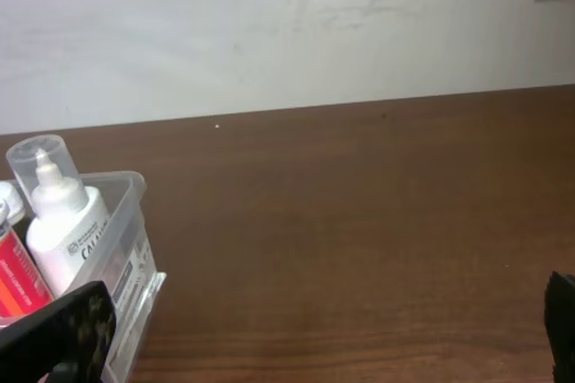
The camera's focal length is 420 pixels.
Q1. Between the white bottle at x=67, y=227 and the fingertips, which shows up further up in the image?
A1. The white bottle at x=67, y=227 is further up in the image.

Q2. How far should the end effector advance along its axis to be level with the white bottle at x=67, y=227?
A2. 13.1 centimeters forward.

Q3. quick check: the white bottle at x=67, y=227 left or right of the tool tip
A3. Hmm, left.

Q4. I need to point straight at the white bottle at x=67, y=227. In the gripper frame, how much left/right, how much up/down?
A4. You'd move 14.6 centimeters left and 7.2 centimeters down.

